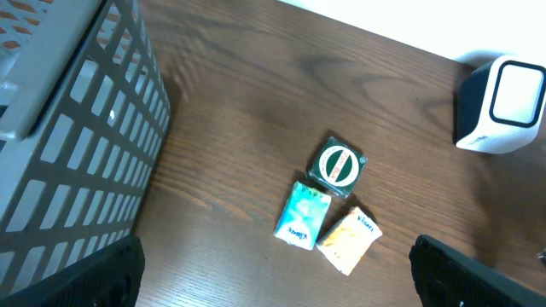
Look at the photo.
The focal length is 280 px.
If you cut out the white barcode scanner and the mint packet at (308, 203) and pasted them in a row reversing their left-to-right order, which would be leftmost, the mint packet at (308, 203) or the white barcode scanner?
The white barcode scanner

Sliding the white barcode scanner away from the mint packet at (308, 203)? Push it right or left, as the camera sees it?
Right

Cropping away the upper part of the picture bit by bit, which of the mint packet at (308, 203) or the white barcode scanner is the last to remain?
The mint packet

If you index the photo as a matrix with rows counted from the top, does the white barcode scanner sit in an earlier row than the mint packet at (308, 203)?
Yes

